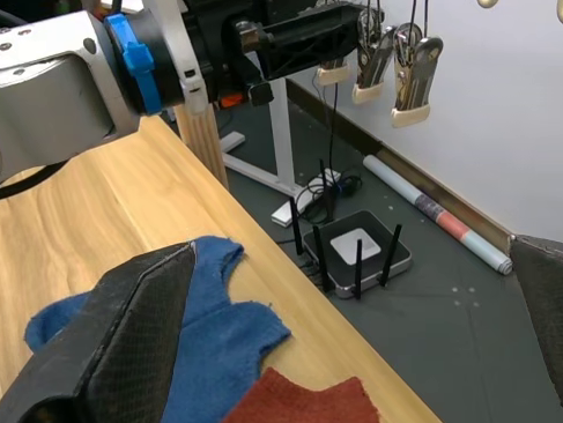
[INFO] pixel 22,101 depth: 8 in.
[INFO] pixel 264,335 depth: 13 in.
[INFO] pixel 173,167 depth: 21 in.
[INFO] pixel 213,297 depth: 15 in.
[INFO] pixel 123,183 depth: 21 in.
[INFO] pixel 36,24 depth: 9 in.
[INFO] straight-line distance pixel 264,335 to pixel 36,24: 9 in.
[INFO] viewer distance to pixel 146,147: 23 in.
